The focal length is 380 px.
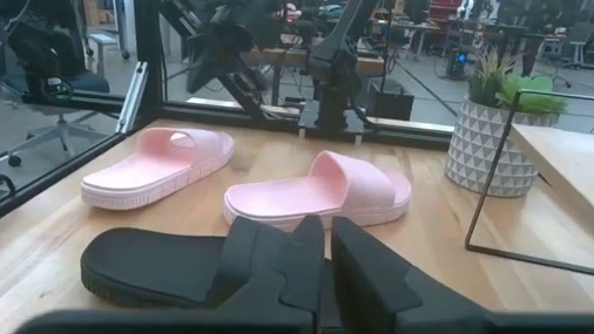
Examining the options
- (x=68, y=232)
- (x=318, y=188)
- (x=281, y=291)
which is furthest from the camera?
(x=318, y=188)

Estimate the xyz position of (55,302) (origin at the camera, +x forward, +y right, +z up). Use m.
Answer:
(0.297, -0.194, -0.109)

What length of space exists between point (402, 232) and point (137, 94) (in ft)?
1.69

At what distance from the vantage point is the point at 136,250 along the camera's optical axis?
322 millimetres

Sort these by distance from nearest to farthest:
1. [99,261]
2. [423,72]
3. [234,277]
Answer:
1. [234,277]
2. [99,261]
3. [423,72]

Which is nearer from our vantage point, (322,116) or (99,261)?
(99,261)

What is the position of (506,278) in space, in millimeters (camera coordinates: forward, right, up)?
(387, 213, -113)

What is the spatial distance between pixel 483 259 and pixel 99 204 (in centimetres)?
42.3

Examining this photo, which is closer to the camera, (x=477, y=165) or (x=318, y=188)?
(x=318, y=188)

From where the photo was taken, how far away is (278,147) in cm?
67.2

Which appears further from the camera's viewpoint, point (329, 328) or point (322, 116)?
point (322, 116)

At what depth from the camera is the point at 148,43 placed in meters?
0.70

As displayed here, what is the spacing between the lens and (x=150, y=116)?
729 mm

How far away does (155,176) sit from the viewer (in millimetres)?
453

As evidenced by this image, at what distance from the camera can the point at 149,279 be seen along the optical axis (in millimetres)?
293

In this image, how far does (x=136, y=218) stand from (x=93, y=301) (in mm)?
131

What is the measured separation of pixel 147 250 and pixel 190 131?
0.23m

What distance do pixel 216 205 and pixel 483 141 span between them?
380mm

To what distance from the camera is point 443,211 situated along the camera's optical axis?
50.5 centimetres

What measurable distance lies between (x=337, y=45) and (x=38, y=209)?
0.51 metres

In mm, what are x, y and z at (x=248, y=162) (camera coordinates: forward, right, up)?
(599, -77, 7)

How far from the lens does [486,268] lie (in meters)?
0.40

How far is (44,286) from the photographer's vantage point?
1.023ft
